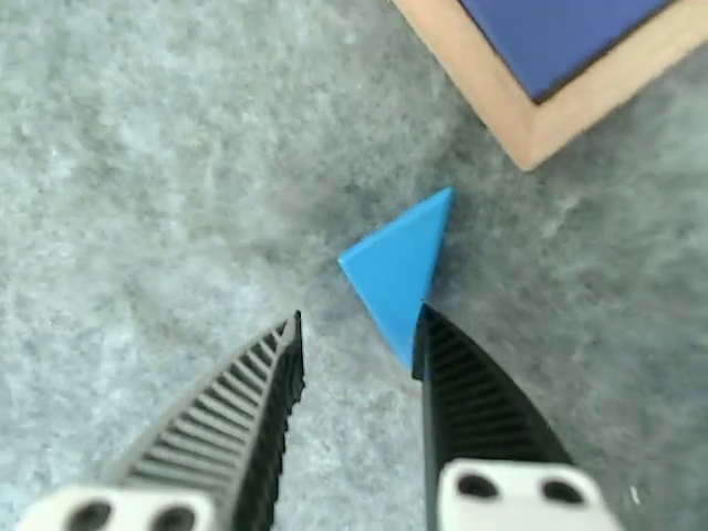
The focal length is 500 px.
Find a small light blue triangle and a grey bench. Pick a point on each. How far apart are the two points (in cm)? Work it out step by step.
Small light blue triangle: at (396, 271), depth ~ 13.0 cm
Grey bench: at (133, 133), depth ~ 14.5 cm
Gap in the image plane ~ 8.5 cm
Depth gap = 14.5 - 13.0 = 1.5 cm
Straight-line distance = sqrt(gap in the image plane**2 + depth gap**2) = sqrt(8.5**2 + 1.5**2) = 8.6 cm
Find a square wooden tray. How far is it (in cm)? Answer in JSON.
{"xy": [531, 133], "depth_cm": 11.8}
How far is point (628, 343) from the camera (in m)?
0.13
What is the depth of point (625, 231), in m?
0.13
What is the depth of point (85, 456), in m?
0.17
